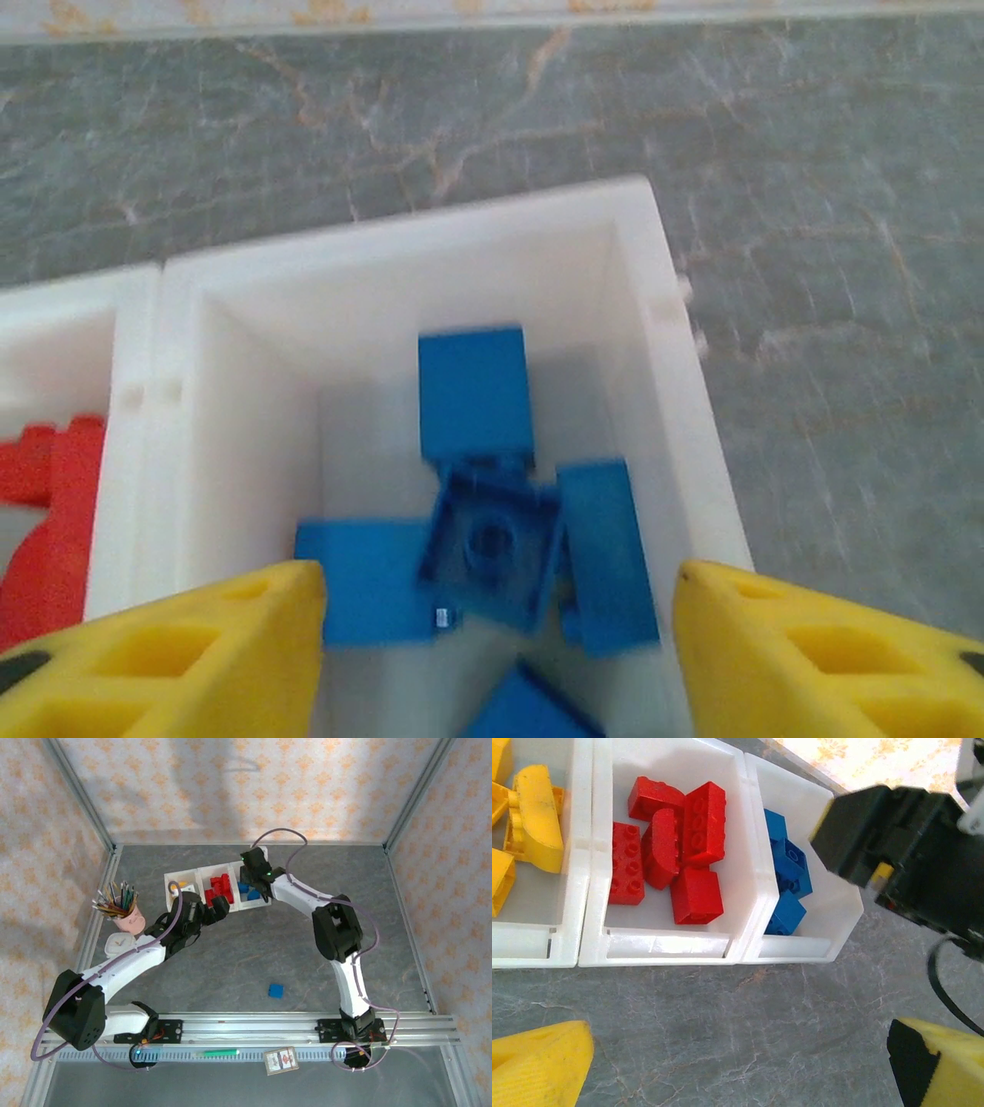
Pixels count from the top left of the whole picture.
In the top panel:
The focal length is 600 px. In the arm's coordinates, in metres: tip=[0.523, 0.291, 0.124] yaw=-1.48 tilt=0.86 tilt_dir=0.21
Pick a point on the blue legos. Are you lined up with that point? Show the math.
Blue legos: pixel (473, 393)
Where the gripper would land if lowered straight down: (532, 599)
Gap right in the picture ≈ -0.016 m
Gap up in the picture ≈ 0.056 m
Picture right, in the arm's axes = (cos(yaw), sin(yaw)) = (cos(-1.48), sin(-1.48)) = (0.091, -0.996)
Picture up, in the arm's axes = (-sin(yaw), cos(yaw)) = (0.996, 0.091)
Move = gap right · picture right + gap up · picture up = -0.016 · (0.091, -0.996) + 0.056 · (0.996, 0.091) = (0.054, 0.021) m
New position = tip + move = (0.523, 0.291) + (0.054, 0.021) = (0.577, 0.312) m
Distance to move = √(0.054² + 0.021²) = 0.058 m
Lined up (within 0.02 m)? 0.058 ≥ 0.02, so no
